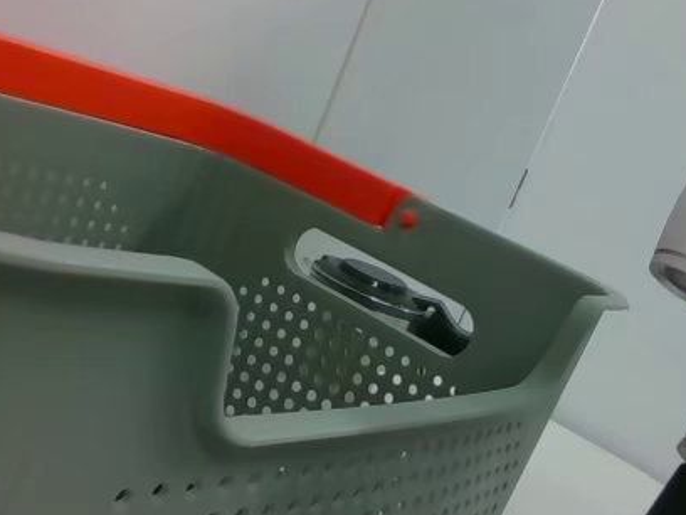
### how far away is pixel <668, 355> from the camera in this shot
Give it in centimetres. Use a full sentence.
Pixel <668, 355> lies at roughly 92.6 centimeters from the camera.

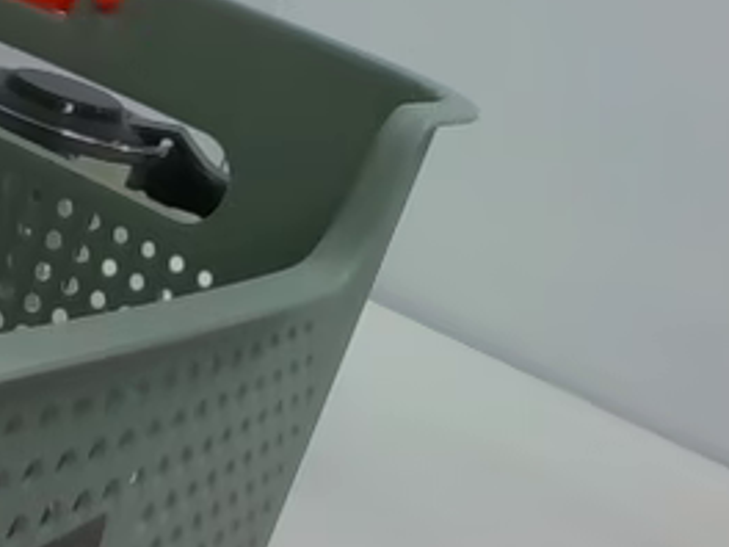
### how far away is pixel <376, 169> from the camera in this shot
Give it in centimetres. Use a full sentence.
Pixel <376, 169> lies at roughly 36.1 centimeters from the camera.

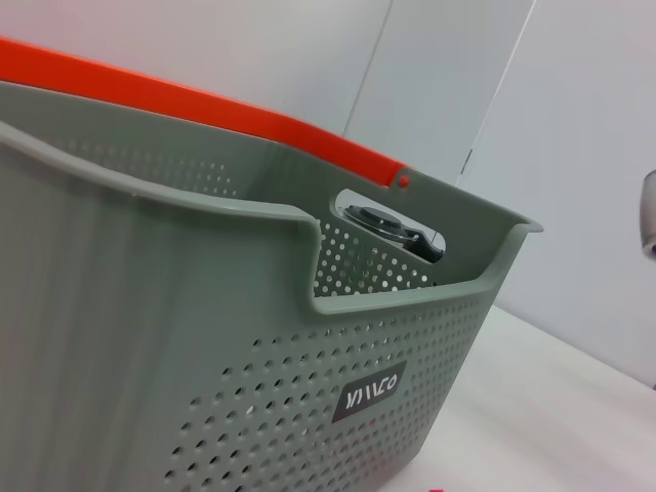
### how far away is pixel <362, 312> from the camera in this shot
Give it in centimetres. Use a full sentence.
Pixel <362, 312> lies at roughly 25.5 centimeters from the camera.

